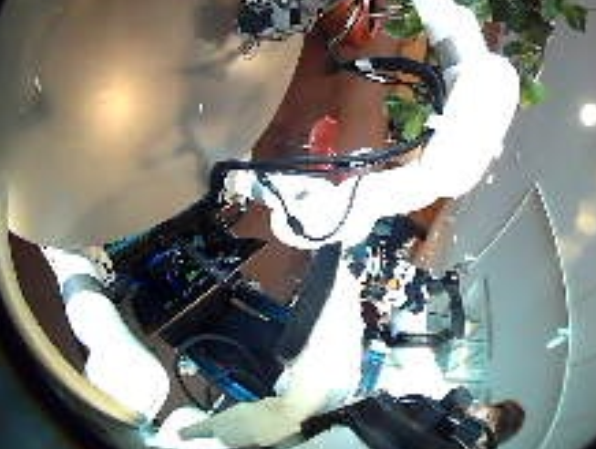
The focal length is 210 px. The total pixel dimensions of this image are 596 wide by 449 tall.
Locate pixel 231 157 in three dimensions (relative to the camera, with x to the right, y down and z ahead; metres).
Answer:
(-0.160, -0.144, 0.465)

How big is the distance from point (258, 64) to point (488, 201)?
4.587m

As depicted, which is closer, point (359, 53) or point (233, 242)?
point (233, 242)

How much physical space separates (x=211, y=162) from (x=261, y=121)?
0.166 metres

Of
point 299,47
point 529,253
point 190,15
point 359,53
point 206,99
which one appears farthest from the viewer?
point 359,53

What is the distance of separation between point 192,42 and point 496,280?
12.607 feet

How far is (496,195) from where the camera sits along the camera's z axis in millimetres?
2699

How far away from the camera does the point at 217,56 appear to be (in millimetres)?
304

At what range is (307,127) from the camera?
2.028 meters

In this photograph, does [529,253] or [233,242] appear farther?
[529,253]

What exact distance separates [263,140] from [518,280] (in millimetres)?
3328

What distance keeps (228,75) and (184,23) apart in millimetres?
140

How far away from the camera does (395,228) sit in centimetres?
254.6

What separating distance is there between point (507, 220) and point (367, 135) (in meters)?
3.222

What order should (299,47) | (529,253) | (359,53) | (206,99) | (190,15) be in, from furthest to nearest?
(359,53), (529,253), (299,47), (206,99), (190,15)

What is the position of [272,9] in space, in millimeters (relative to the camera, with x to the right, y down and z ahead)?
(-75, -363, 240)

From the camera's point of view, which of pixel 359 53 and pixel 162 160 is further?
pixel 359 53

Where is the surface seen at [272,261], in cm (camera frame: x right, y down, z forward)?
(-30.4, 43.2, 252.7)

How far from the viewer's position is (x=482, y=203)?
3.252 m

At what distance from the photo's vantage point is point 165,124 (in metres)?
0.306

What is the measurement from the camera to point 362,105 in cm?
309.5

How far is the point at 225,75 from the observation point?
342 mm

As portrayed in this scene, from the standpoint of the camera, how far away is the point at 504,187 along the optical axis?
241.7 centimetres
